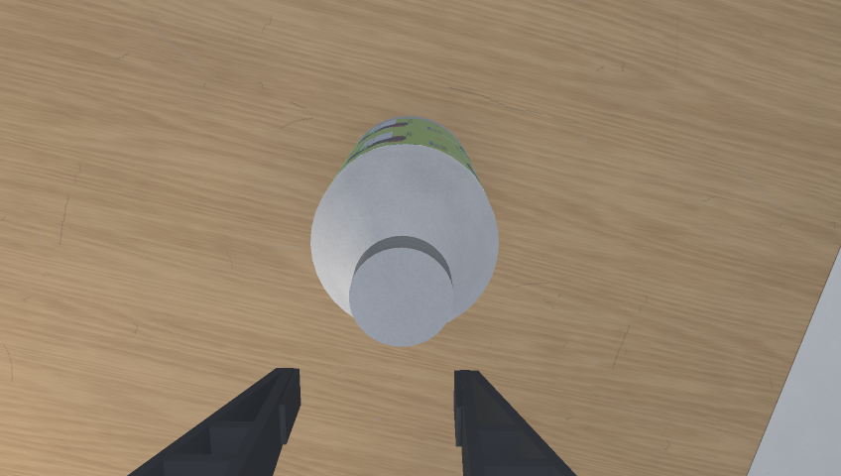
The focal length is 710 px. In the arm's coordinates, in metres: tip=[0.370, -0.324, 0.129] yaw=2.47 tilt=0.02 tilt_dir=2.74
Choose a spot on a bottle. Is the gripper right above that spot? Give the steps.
Bottle: pixel (407, 212)
Going straight down, the gripper lands at: (390, 274)
Error right in the image ~ 0.005 m
Error up in the image ~ 0.012 m
Image right, in the arm's axes = (cos(yaw), sin(yaw)) = (cos(2.47), sin(2.47)) = (-0.783, 0.622)
Image up, in the arm's axes = (-sin(yaw), cos(yaw)) = (-0.622, -0.783)
Move = error right * image right + error up * image up = 0.005 * (-0.783, 0.622) + 0.012 * (-0.622, -0.783) = (-0.011, -0.006) m
New position = tip + move = (0.370, -0.324) + (-0.011, -0.006) = (0.359, -0.330) m
Distance to move = sqrt((-0.011)**2 + (-0.006)**2) = 0.013 m
Lined up (within 0.02 m)? 0.013 < 0.02, so yes
